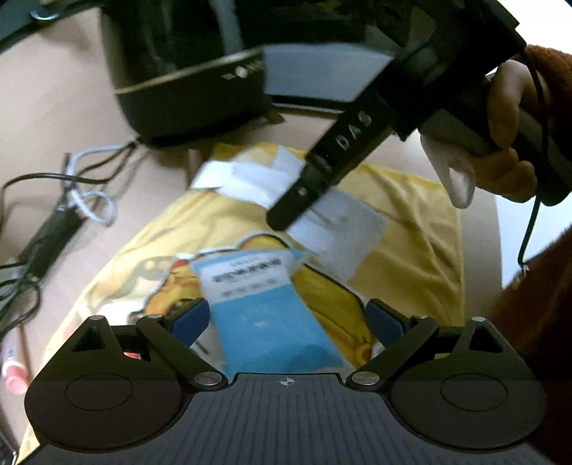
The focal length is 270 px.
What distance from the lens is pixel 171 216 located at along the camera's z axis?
28.1cm

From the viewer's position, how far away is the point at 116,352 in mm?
63

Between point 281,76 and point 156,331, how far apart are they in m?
0.438

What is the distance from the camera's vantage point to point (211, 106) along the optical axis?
0.859 feet

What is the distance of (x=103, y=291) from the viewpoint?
0.219m

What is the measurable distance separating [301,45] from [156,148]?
304mm

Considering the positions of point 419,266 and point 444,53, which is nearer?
point 444,53

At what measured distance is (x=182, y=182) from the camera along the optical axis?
338mm

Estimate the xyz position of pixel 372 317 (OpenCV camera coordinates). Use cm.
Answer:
(4.2, 3.9, 12.2)

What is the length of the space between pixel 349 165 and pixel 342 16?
403mm

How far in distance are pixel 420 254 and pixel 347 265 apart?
2.74 inches

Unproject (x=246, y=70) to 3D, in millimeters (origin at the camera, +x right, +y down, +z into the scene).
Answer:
(-46, -184, 256)

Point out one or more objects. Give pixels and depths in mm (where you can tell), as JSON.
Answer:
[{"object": "power strip", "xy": [49, 235]}, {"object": "blue-and-white soft pack", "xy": [264, 304]}, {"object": "black round appliance", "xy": [186, 72], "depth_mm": 220}, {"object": "yellow cartoon-print cloth", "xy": [410, 243], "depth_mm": 229}]

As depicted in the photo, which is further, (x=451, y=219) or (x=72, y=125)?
(x=72, y=125)

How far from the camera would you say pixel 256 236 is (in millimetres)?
253

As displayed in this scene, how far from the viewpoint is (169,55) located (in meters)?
0.215

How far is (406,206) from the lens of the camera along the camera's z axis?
262 mm

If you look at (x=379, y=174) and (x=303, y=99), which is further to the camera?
(x=303, y=99)
